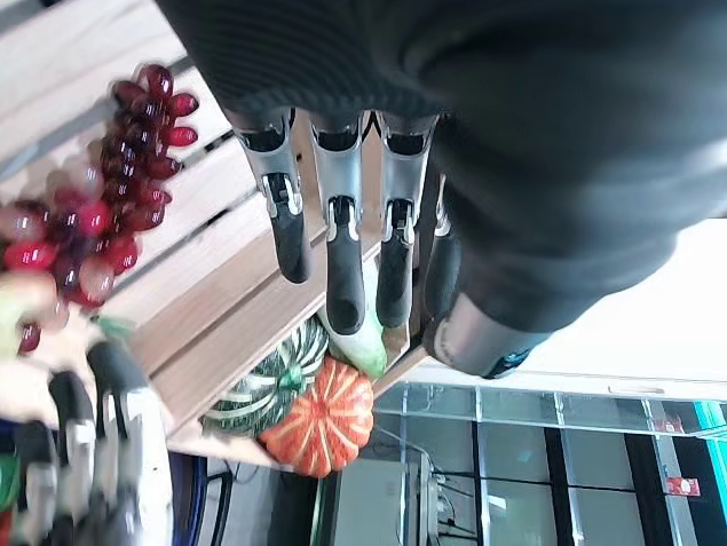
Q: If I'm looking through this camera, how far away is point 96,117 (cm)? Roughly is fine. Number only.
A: 29
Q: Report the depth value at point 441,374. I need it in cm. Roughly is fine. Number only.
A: 99
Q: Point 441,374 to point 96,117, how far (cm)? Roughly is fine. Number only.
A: 92
